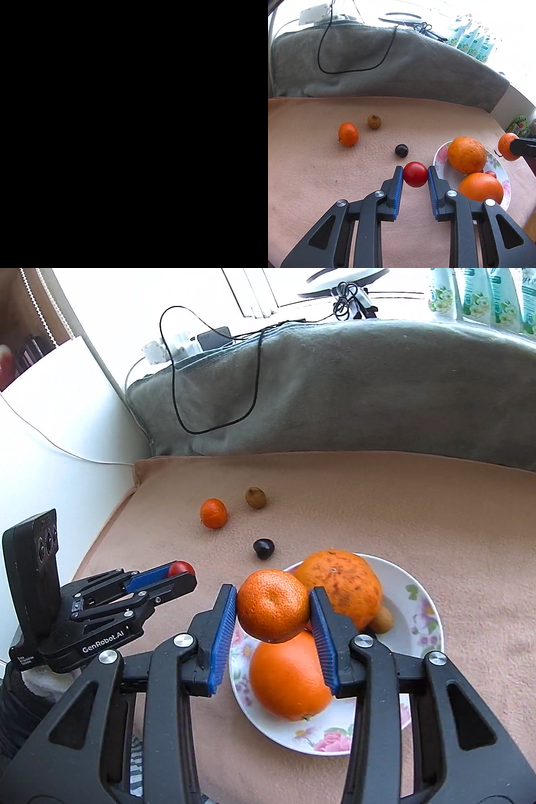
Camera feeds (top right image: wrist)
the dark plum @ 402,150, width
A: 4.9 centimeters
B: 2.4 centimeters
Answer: B: 2.4 centimeters
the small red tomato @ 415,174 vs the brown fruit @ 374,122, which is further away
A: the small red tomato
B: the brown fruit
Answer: B: the brown fruit
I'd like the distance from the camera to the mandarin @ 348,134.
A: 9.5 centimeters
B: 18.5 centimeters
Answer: B: 18.5 centimeters
